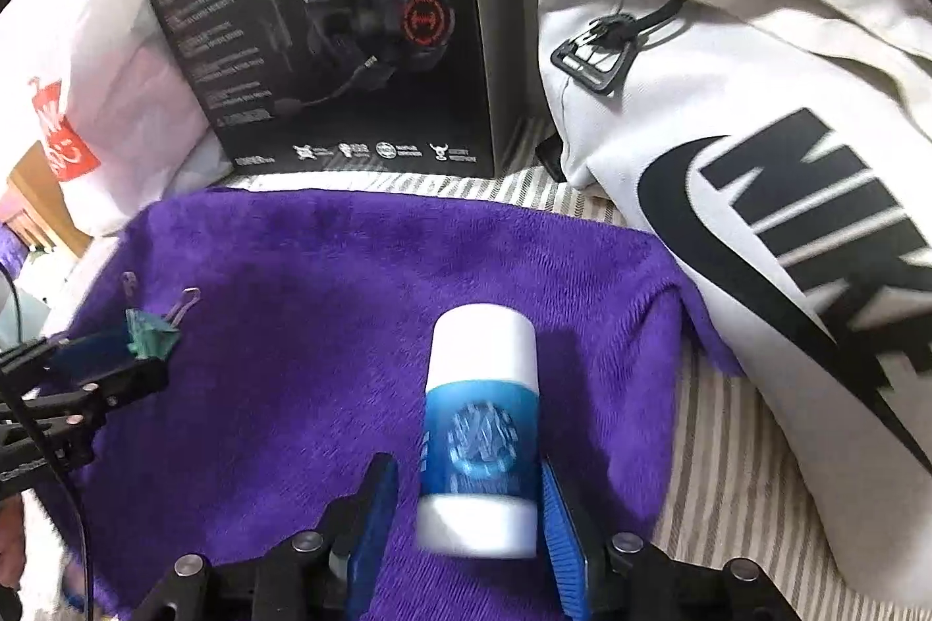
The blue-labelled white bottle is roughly 1.3 inches across.
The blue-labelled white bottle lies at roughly 4.1 inches from the camera.
